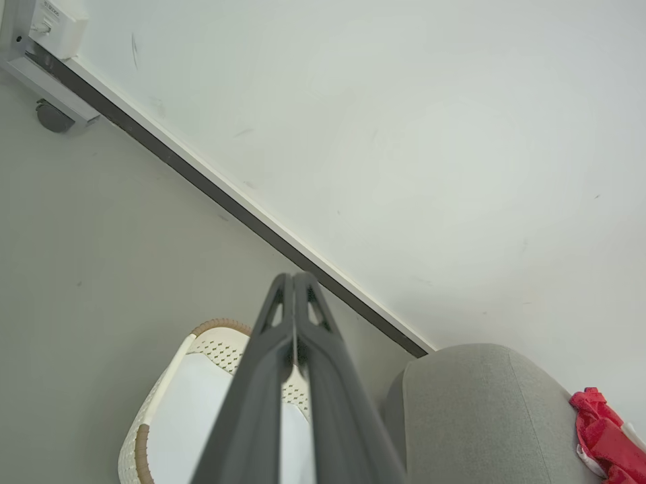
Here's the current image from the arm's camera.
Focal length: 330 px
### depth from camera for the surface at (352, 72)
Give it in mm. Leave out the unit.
618

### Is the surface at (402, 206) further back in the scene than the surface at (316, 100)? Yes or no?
yes

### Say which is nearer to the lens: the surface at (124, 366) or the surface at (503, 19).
surface at (124, 366)

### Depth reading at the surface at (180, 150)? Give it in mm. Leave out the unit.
723

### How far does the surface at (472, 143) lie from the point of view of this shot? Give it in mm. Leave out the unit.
667

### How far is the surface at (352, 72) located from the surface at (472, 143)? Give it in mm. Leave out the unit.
267

